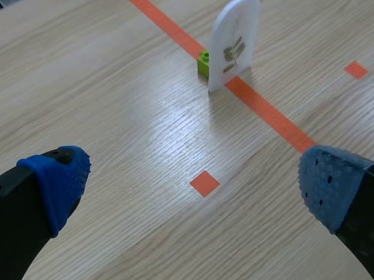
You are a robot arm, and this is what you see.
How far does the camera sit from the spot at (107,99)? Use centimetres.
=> 32.6 centimetres.
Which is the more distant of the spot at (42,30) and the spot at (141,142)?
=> The spot at (42,30).
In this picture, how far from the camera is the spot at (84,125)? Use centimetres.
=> 31.2 centimetres.
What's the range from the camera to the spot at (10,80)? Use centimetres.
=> 34.7 centimetres.
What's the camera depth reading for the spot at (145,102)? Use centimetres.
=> 32.2 centimetres.
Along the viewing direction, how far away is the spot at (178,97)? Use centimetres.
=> 32.4 centimetres.
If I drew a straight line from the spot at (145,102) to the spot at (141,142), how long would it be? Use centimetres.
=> 4.9 centimetres.
